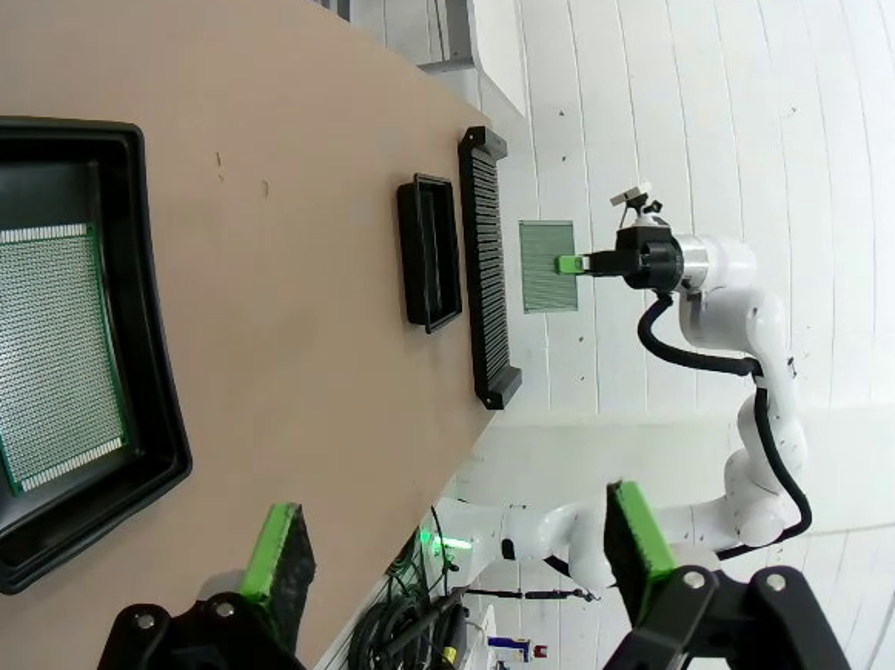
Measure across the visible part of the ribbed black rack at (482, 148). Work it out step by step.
Real size ≈ 47.6 cm
Edges: (480, 126), (499, 409)
Apparent size = √((499 − 480)² + (409 − 126)²) = 284 px
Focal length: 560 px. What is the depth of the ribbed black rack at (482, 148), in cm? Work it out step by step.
Distance = focal length × real size / apparent size = 560 × 47.6 / 284 = 93.9 cm
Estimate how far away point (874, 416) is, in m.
1.796
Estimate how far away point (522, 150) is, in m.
2.007
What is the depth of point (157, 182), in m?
0.284
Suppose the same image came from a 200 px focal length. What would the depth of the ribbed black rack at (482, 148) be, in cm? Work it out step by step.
Distance = focal length × real size / apparent size = 200 × 47.6 / 284 = 33.5 cm
